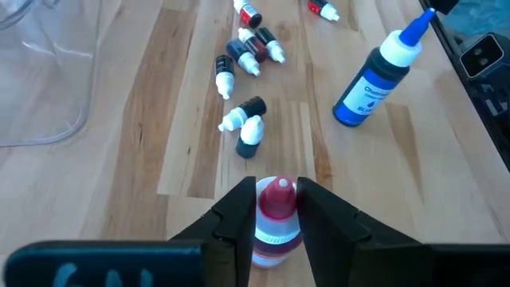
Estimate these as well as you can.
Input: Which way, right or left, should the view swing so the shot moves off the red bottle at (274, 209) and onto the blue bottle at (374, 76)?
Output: right
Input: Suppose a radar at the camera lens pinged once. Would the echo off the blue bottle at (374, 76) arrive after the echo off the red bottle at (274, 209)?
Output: yes
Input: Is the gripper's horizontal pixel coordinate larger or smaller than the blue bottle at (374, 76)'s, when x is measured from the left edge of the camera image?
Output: smaller
